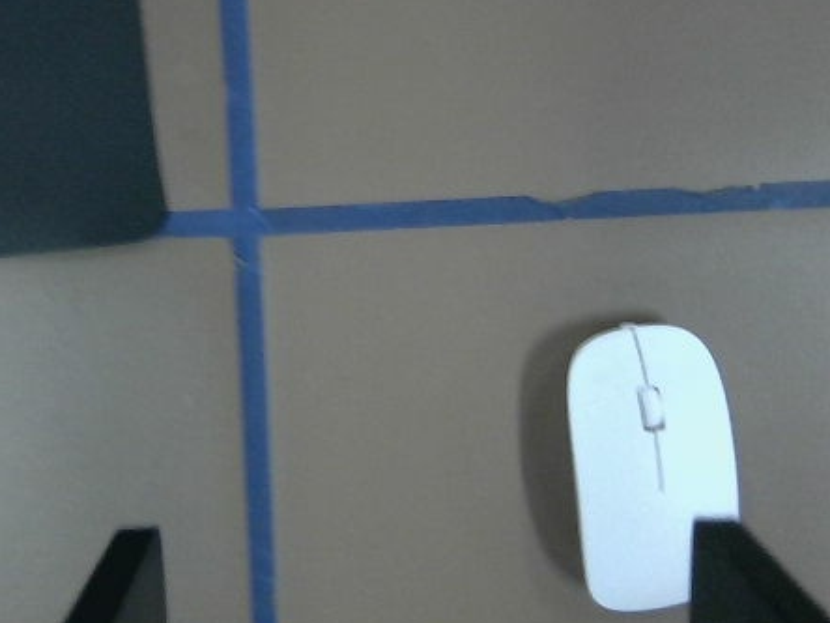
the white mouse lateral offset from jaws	Right 3.5in
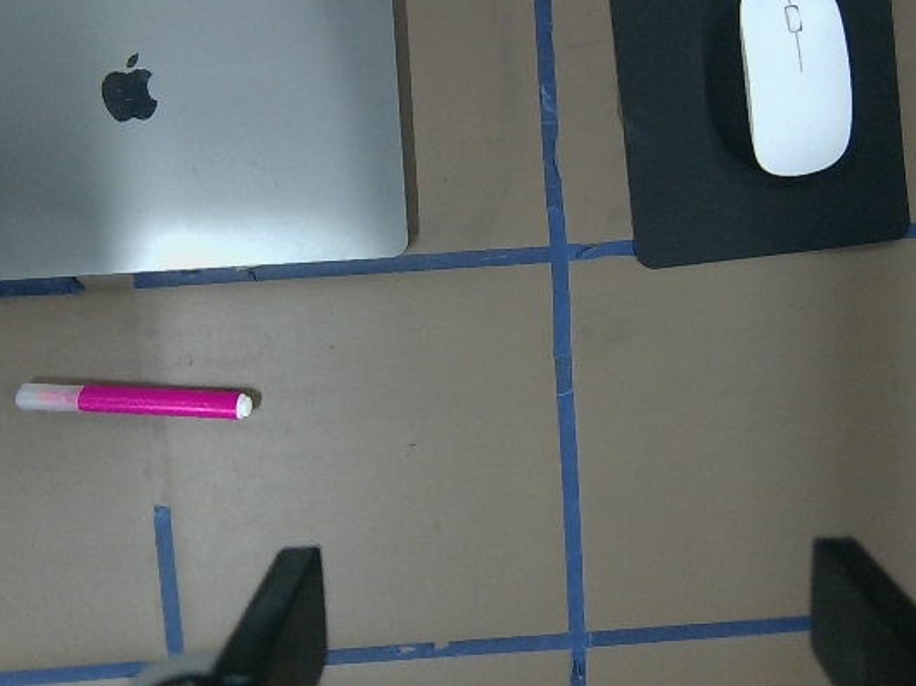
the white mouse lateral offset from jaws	Right 5.7in
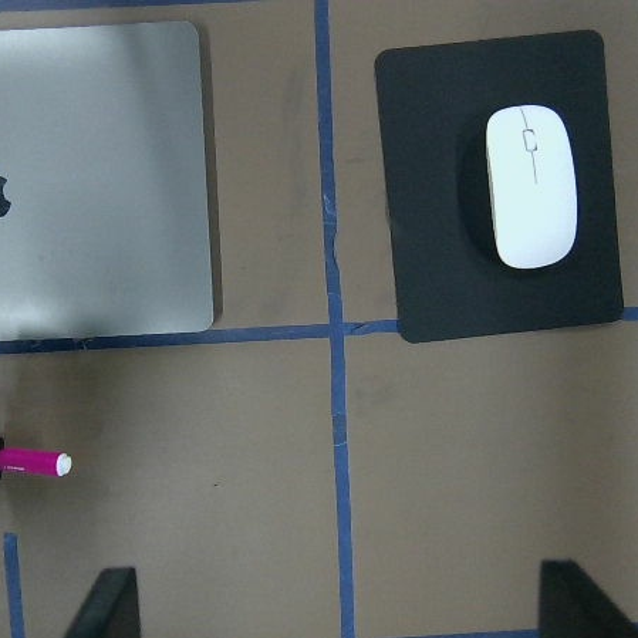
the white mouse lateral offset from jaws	Right 5.8in
